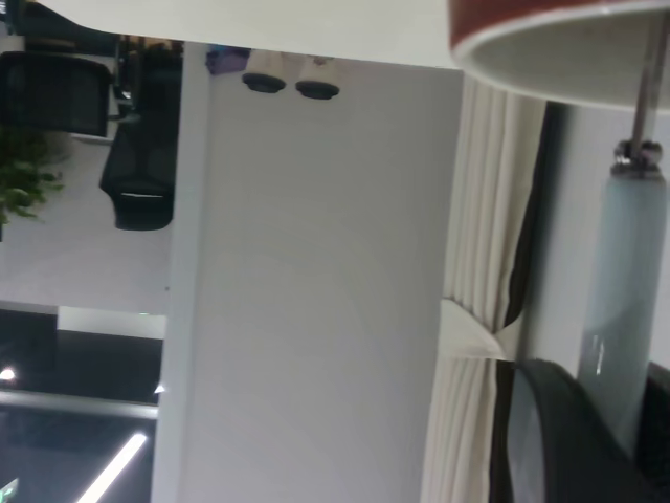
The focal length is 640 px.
In this picture, how far from the camera is the surface at (228, 240)?
[A] 4.5 ft
[B] 2.0 ft
A
Please identify which of the surface at (169, 444) and the surface at (87, 181) is nearest the camera.
[A] the surface at (87, 181)
[B] the surface at (169, 444)
B
Quick check: how far is the surface at (228, 240) from the surface at (425, 239)?
[A] 0.8 ft
[B] 1.4 ft
B
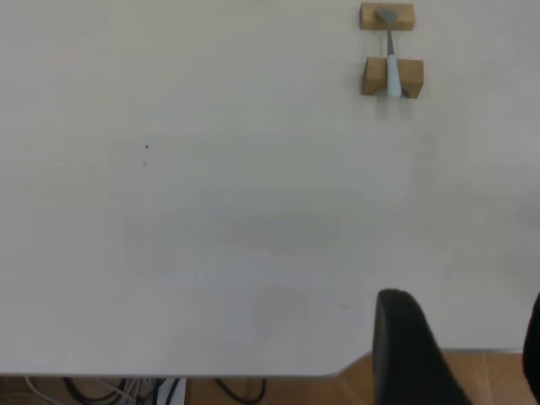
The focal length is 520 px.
In this picture, how far from the camera is the surface at (55, 273)?
[A] 0.8 ft
[B] 1.6 ft
[C] 3.1 ft
B
Please identify which of the surface at (483, 173) and the surface at (70, 44) is nearest the camera.
[A] the surface at (483, 173)
[B] the surface at (70, 44)
A
Quick check: how far is the surface at (503, 368) from the spoon @ (392, 67)?
[A] 7.3 ft
[B] 4.0 ft
[C] 13.3 ft
[D] 2.2 ft
B
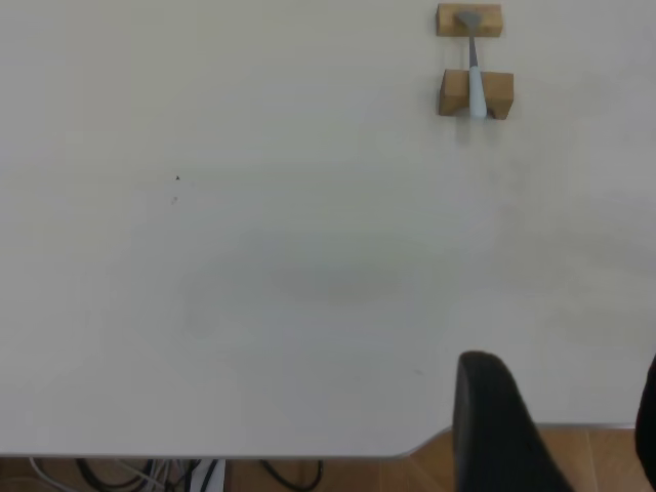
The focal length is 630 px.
In this picture, how far from the camera is the surface at (208, 276)?
[A] 1.7 ft
[B] 1.0 ft
A
Please identify which of the surface at (129, 472) and the spoon @ (476, 82) is nearest the camera.
[A] the spoon @ (476, 82)
[B] the surface at (129, 472)
A
Quick check: how far is the spoon @ (476, 82) from the surface at (208, 276)?
[A] 0.4 ft
[B] 2.0 ft
[C] 0.9 ft
C
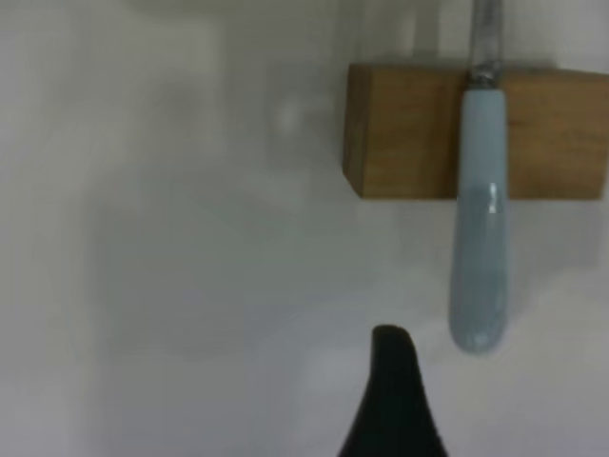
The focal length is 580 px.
In this picture, how far from the camera is the surface at (237, 388)?
[A] 1.4 ft
[B] 0.6 ft
B
Quick check: how far is the surface at (297, 94) from the surface at (105, 362)?
[A] 0.6 ft
[B] 0.9 ft
[C] 0.3 ft
C
